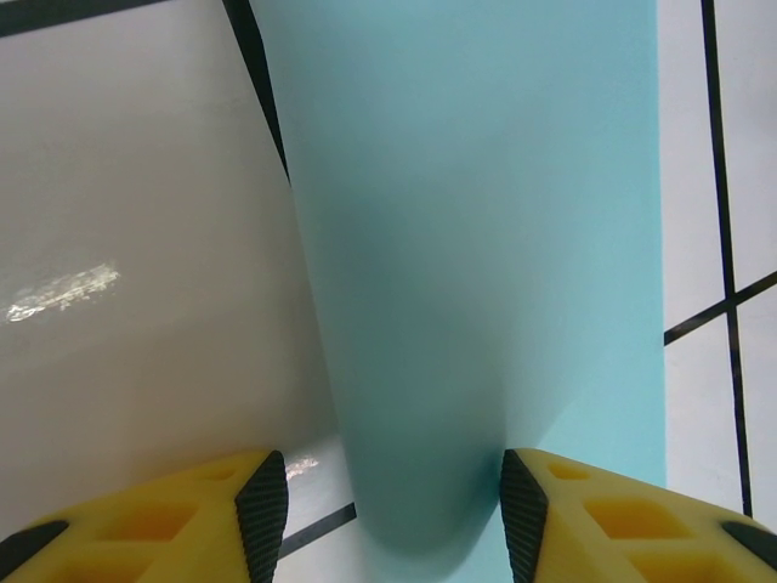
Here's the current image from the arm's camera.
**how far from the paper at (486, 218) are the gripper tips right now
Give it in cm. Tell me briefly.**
Distance is 5.3 cm.

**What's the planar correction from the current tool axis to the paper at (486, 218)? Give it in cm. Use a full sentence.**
It's 1.9 cm right and 4.3 cm up in the gripper's frame.

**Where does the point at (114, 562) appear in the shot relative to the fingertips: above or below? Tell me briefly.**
In the shot, the point at (114, 562) is below the fingertips.

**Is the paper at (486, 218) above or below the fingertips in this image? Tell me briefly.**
In the image, the paper at (486, 218) is above the fingertips.

